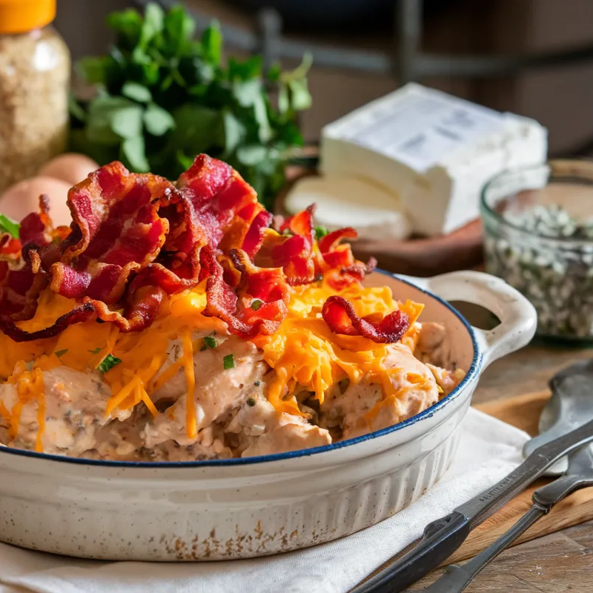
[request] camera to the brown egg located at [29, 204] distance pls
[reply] Its depth is about 34.8in.
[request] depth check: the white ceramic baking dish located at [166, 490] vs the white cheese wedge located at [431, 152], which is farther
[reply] The white cheese wedge is more distant.
